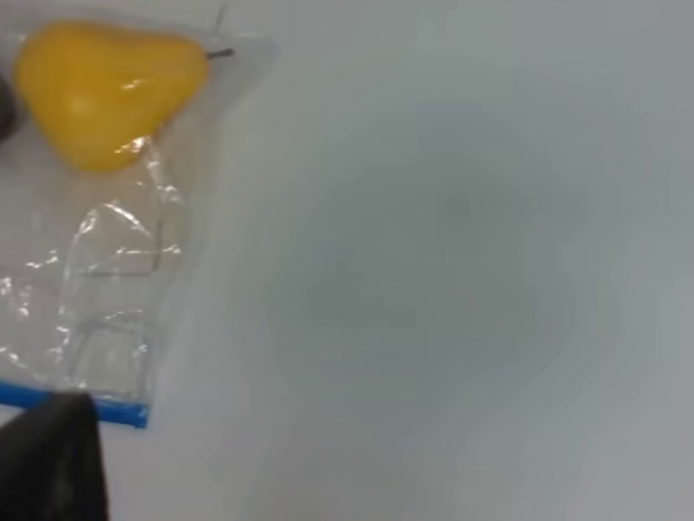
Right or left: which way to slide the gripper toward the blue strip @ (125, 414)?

left

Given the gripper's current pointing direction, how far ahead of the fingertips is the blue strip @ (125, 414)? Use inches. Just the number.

9.8

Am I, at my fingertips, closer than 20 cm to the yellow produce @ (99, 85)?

no

